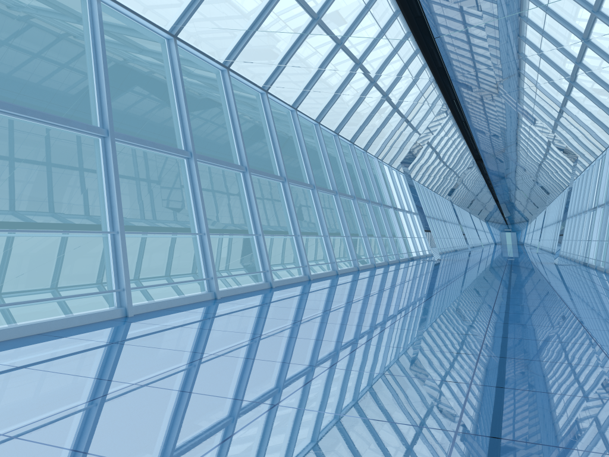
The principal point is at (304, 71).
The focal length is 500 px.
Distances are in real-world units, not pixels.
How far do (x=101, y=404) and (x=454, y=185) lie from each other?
30009 millimetres

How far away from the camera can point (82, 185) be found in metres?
47.4

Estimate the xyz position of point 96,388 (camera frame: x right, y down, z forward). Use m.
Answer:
(-1.31, 2.00, 3.17)

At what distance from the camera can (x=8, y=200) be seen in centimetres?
4940

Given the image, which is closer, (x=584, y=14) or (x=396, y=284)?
(x=584, y=14)

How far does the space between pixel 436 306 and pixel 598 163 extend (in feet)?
55.2

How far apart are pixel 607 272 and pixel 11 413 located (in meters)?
17.4

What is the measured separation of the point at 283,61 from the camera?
9678mm

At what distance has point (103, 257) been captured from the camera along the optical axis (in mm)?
43868

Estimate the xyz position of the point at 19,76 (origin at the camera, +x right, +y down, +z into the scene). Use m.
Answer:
(-30.15, 0.52, 53.24)

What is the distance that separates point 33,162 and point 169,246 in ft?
64.8

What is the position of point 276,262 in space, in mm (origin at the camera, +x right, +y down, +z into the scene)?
(-1716, 11860, 31250)

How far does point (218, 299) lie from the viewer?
759 cm

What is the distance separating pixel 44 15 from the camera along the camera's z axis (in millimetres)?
54676

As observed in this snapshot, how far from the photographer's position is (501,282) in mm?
11322

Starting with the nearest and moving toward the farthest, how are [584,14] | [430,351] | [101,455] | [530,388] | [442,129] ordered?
[101,455]
[530,388]
[430,351]
[584,14]
[442,129]

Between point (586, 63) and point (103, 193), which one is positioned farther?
point (103, 193)

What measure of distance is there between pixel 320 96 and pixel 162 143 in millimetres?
35333

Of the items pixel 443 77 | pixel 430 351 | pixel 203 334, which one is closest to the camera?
pixel 430 351

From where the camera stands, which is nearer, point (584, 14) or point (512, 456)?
point (512, 456)

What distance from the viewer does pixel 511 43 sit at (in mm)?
7626

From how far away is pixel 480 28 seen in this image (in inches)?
272

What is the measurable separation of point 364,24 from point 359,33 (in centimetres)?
43
